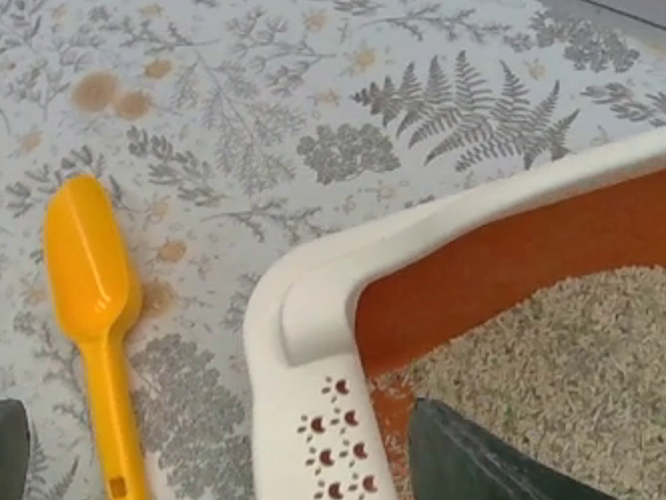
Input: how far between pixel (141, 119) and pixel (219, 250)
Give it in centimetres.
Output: I get 14.2 cm.
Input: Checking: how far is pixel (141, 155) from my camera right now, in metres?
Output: Maybe 0.604 m.
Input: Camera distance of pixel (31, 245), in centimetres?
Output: I'd estimate 57.5 cm.
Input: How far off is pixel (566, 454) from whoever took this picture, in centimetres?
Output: 43.1 cm or so.
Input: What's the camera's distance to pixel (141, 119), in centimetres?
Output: Somewhere near 62.1 cm.
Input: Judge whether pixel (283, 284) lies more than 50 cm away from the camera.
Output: No.
